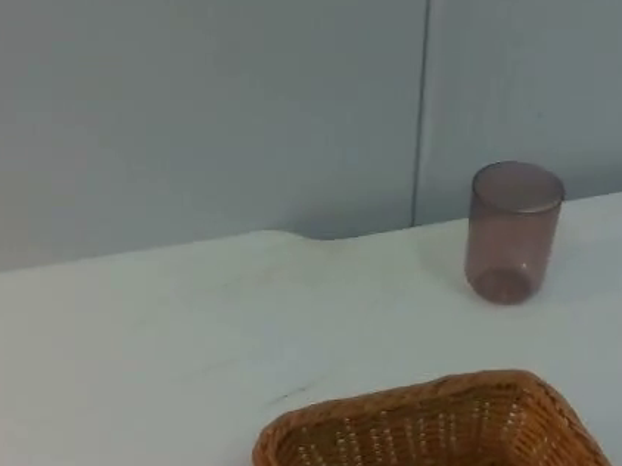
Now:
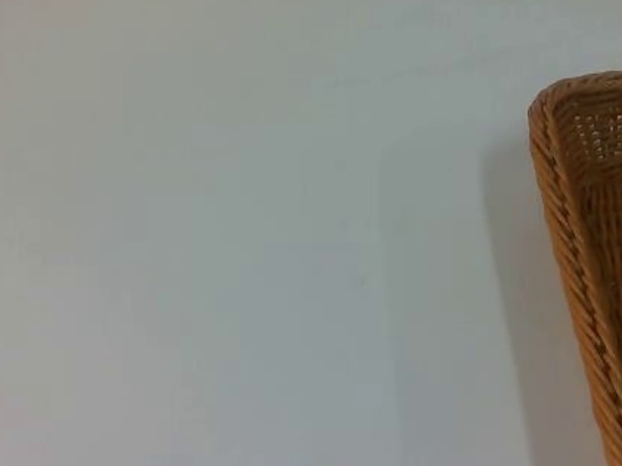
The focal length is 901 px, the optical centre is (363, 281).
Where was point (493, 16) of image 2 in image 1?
[213, 320]
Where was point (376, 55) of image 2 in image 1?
[97, 376]
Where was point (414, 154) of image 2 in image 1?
out of view
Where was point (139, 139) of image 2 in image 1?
out of view
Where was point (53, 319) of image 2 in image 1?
out of view
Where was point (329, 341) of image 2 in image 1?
out of view
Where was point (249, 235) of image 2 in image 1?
out of view
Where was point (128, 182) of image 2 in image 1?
out of view
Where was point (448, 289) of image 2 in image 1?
out of view
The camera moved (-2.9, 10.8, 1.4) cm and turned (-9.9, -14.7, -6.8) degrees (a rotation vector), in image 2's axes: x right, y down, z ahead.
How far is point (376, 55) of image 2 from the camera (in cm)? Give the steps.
Match in image 1: (97, 376)
Lens distortion: small
Without the rotation = (97, 376) rotated by (9.9, 14.7, 6.8) degrees = (336, 201)
Disparity in y = 201 - 55 = 146 px
Pixels from centre = 201 - 281 = -80 px
Depth = (focal length * move down - pixels from centre * move ahead) / disparity = (901 * 10.8 - (-80) * 1.4) / 146 = (9730.8 - (-112)) / 146 = 9842.8 / 146 = 67.4 cm
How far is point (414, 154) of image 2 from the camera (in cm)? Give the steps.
Match in image 1: out of view, so can't triangulate
Estimated depth ~ 60.3 cm
